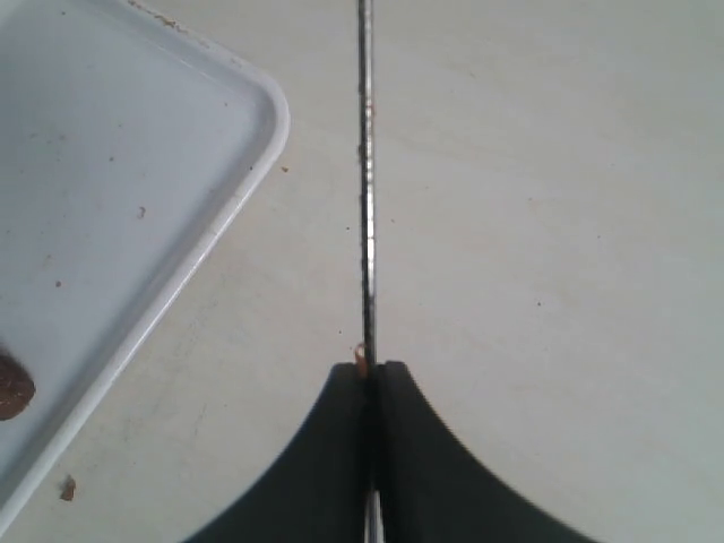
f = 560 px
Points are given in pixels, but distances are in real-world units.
distance from point column 577, row 175 to point column 34, row 125 is roughly 27 centimeters
Depth comparison of point column 65, row 25 and point column 44, row 363: the farther is point column 65, row 25.
The camera is separated from point column 577, row 175 by 26 centimeters.
Depth-wise, of point column 160, row 291 and point column 605, row 524, the nearer is point column 605, row 524.
The camera is separated from point column 679, row 165 by 25 centimeters.
